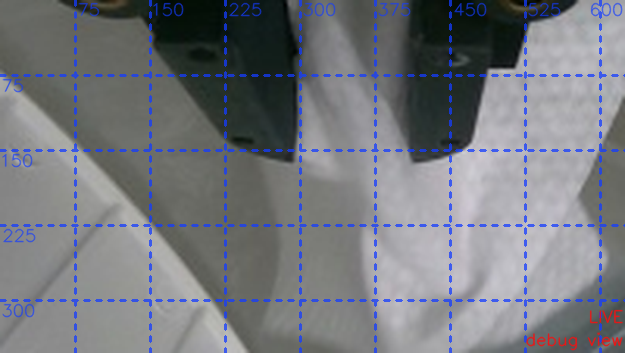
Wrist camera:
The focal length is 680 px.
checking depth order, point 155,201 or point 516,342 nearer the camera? Point 516,342, by the look of it.
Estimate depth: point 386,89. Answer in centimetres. 10.6 centimetres or so.
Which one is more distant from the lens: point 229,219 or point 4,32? Point 229,219 is further.
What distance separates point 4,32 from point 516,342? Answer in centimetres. Somewhere around 14.9 centimetres.
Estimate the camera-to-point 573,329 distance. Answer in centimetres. The depth is 16.1 centimetres.
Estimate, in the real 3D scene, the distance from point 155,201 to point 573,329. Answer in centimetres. Roughly 12.4 centimetres in a straight line.
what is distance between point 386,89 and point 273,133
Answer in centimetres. ~2.0 centimetres
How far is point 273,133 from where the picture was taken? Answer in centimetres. It's 10.0 centimetres away.
